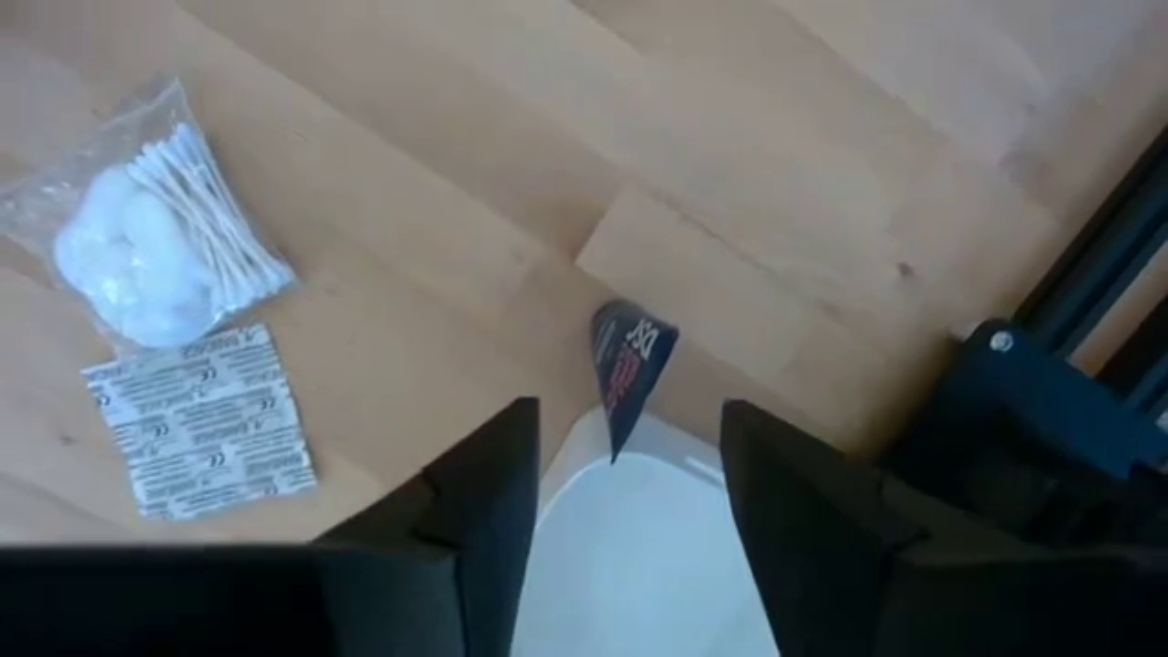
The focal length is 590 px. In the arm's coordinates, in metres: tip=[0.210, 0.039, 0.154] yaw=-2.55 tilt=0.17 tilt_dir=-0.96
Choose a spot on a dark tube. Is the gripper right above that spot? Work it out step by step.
Dark tube: at (630, 371)
Going straight down, the gripper lands at: (606, 295)
Offset right in the image ≈ 0.005 m
Offset up in the image ≈ -0.014 m
Image right, in the arm's axes = (cos(yaw), sin(yaw)) = (cos(-2.55), sin(-2.55)) = (-0.830, -0.558)
Image up, in the arm's axes = (-sin(yaw), cos(yaw)) = (0.558, -0.830)
Move = offset right × image right + offset up × image up = 0.005 × (-0.830, -0.558) + (-0.014) × (0.558, -0.830) = (-0.012, 0.009) m
Target = tip + move = (0.210, 0.039) + (-0.012, 0.009) = (0.198, 0.048) m
Length of the move = √((-0.012)² + 0.009²) = 0.015 m
Lined up (within 0.02 m)? 0.015 < 0.02, so yes
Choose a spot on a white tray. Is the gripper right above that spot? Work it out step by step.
White tray: at (639, 550)
Going straight down, the gripper lands at: (606, 295)
Offset right in the image ≈ 0.018 m
Offset up in the image ≈ -0.131 m
Image right, in the arm's axes = (cos(yaw), sin(yaw)) = (cos(-2.55), sin(-2.55)) = (-0.830, -0.558)
Image up, in the arm's axes = (-sin(yaw), cos(yaw)) = (0.558, -0.830)
Move = offset right × image right + offset up × image up = 0.018 × (-0.830, -0.558) + (-0.131) × (0.558, -0.830) = (-0.088, 0.099) m
Target = tip + move = (0.210, 0.039) + (-0.088, 0.099) = (0.122, 0.138) m
Length of the move = √((-0.088)² + 0.099²) = 0.132 m
Lined up (within 0.02 m)? 0.132 ≥ 0.02, so no
